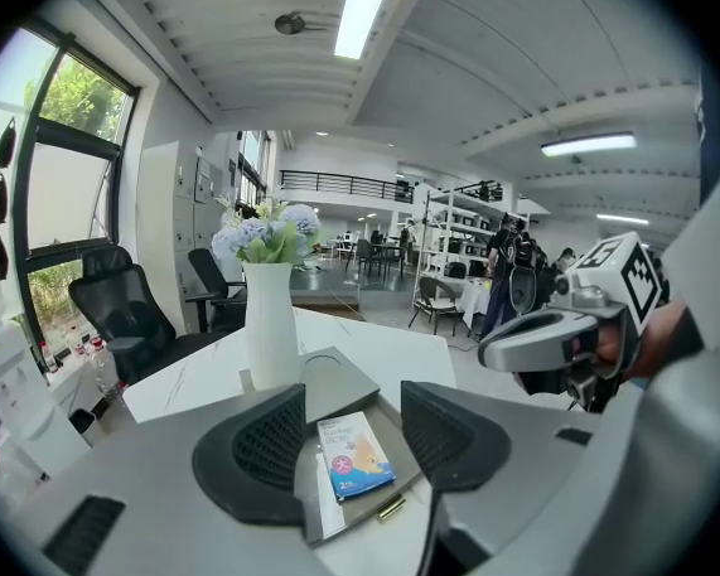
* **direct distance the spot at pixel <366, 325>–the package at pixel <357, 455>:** 521 millimeters
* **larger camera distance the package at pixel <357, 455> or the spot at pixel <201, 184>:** The spot at pixel <201, 184>
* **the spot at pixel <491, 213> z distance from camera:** 2814 millimeters
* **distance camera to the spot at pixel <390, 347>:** 598 millimeters
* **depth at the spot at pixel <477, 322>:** 2306 millimeters
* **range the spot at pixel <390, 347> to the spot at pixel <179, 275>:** 1720 millimeters
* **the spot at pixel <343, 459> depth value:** 222 millimeters
